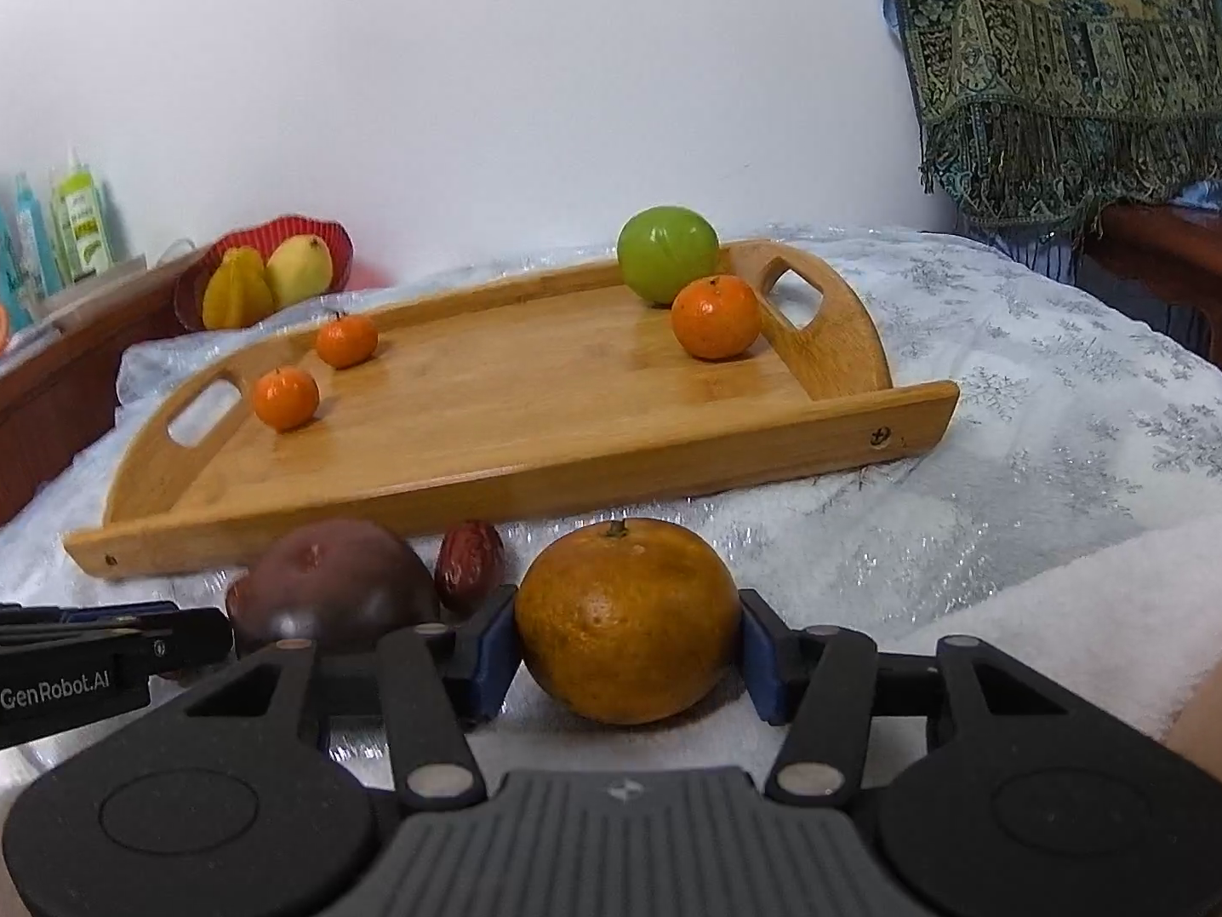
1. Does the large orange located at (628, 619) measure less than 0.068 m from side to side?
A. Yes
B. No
A
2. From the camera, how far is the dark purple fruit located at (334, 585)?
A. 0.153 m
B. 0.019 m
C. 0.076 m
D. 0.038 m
A
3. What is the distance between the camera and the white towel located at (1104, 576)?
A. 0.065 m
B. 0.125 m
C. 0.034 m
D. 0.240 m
B
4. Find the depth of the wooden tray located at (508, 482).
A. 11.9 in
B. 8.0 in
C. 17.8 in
B
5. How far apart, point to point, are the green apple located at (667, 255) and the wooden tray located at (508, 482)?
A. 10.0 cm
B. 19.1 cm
B
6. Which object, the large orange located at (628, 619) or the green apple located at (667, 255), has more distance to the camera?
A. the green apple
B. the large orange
A
